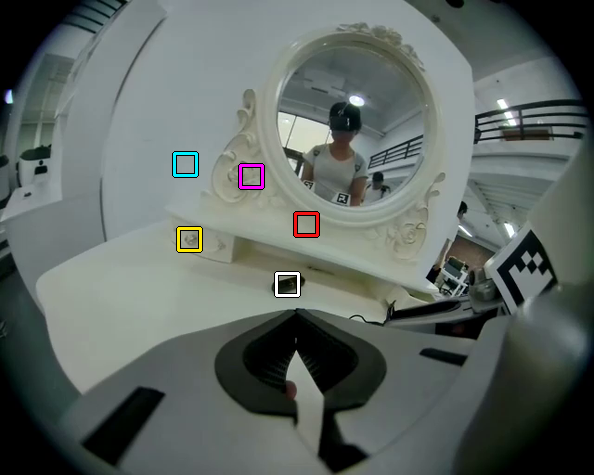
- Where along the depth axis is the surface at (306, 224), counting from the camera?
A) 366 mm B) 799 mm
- A
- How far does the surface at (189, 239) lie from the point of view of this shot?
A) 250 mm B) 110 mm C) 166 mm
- A
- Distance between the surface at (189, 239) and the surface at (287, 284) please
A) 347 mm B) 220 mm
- B
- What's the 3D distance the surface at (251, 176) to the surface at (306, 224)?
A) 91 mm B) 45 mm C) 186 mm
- C
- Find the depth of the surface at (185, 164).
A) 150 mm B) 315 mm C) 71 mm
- B
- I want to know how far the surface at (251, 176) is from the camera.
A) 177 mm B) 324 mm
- B
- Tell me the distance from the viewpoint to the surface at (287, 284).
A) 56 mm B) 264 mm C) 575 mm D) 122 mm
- B
